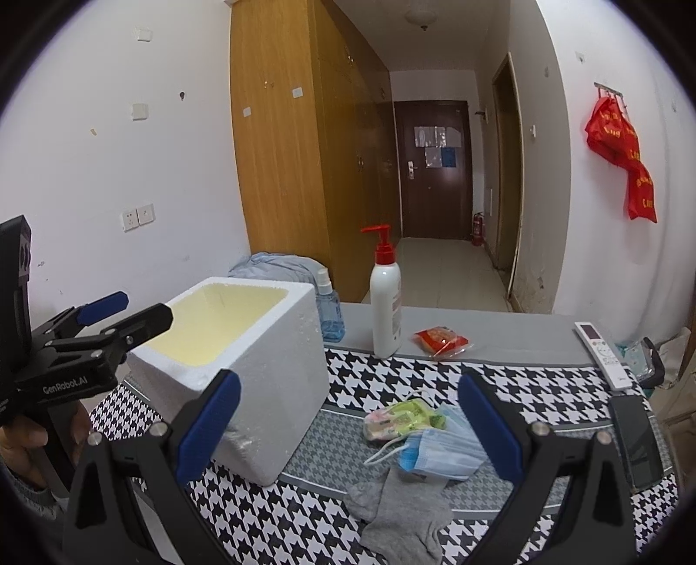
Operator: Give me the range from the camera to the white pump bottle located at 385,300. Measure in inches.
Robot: Approx. 14.1 in
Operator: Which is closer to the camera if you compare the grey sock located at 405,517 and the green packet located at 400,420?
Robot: The grey sock
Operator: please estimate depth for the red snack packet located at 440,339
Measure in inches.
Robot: Approx. 15.4 in
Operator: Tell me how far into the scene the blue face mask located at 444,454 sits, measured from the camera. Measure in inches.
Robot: Approx. 7.7 in
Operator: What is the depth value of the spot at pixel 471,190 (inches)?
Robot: Approx. 124.6 in
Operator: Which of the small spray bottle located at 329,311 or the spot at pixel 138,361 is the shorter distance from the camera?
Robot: The spot at pixel 138,361
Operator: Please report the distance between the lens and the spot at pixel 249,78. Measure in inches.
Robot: Approx. 44.1 in
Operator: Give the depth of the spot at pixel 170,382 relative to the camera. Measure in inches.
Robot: Approx. 6.4 in
